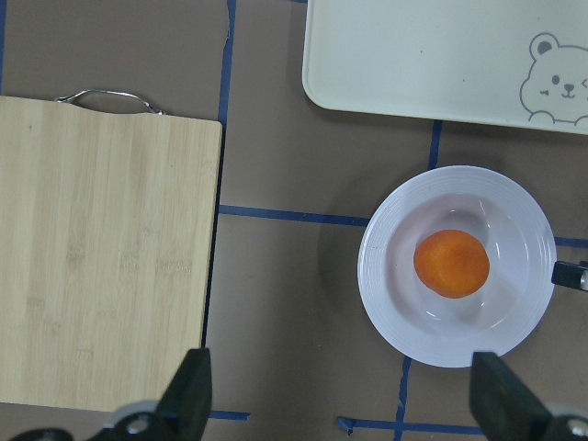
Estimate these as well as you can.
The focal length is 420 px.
- From the camera, how far is point (177, 258)?
[A] 0.473 metres
[B] 0.065 metres
[C] 0.245 metres
[D] 0.127 metres
- A
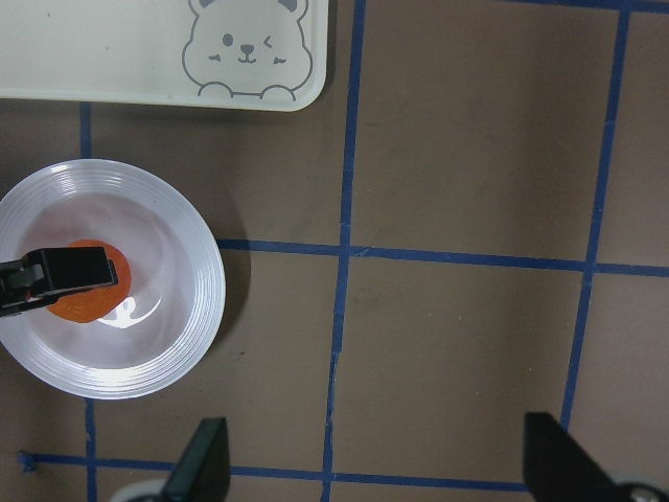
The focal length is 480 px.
- From the camera, how far is point (364, 348)?
[A] 0.483 metres
[B] 0.702 metres
- A
